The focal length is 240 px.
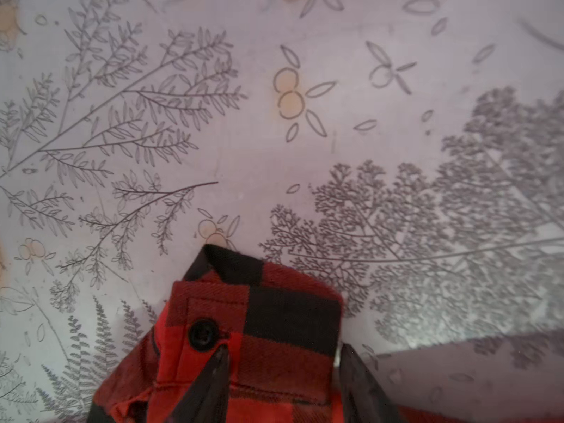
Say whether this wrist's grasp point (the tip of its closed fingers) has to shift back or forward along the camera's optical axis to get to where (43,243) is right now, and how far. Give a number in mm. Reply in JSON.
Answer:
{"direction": "forward", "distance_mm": 31}

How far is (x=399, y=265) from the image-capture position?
0.278 ft

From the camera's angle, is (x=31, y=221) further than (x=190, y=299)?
Yes

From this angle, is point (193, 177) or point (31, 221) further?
point (31, 221)

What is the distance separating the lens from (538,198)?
7.3cm

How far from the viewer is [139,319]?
0.117m

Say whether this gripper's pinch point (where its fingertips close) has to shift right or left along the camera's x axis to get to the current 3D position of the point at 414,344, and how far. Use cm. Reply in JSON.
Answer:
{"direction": "right", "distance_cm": 4.9}

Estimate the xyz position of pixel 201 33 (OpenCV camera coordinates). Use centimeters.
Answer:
(-2.9, -6.1, 8.9)

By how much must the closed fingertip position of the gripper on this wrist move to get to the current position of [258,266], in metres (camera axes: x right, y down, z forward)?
(-0.011, -0.033, 0.004)

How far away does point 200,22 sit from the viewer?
89 millimetres

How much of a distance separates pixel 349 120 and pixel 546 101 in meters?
0.056

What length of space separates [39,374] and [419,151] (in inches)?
8.97

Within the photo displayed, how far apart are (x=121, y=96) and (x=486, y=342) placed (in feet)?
0.547

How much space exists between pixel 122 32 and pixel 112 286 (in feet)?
0.342

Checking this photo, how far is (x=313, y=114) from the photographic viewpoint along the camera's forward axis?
0.084 m

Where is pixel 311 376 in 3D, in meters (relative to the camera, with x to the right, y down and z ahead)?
(0.011, 0.059, 0.088)

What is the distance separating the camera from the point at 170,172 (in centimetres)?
10.1

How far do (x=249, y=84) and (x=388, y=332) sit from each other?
10.2cm

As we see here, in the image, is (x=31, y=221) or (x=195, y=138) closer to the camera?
(x=195, y=138)

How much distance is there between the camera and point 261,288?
92mm

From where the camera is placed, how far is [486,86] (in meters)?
0.072

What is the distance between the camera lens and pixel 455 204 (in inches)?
3.07

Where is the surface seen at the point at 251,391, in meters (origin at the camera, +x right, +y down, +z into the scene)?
(-0.011, 0.064, 0.088)

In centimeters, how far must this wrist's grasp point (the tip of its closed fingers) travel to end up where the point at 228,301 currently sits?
3.1

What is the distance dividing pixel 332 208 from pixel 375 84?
0.041 meters
